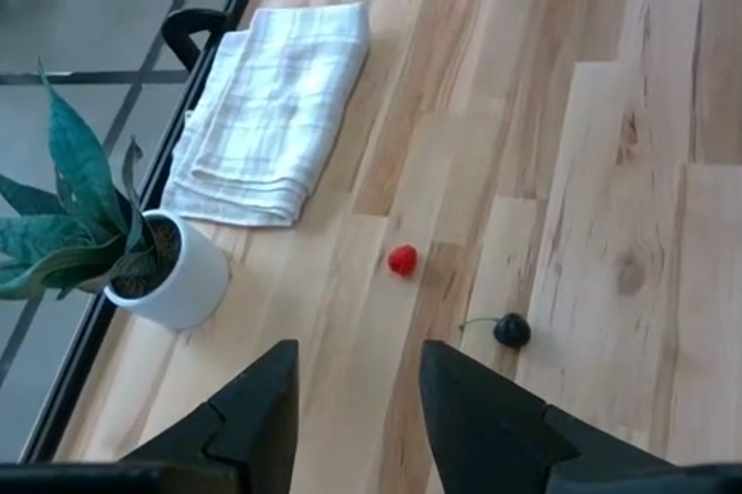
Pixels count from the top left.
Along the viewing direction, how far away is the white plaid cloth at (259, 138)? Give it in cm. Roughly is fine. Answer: 52
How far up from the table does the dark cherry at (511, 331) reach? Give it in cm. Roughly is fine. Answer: 2
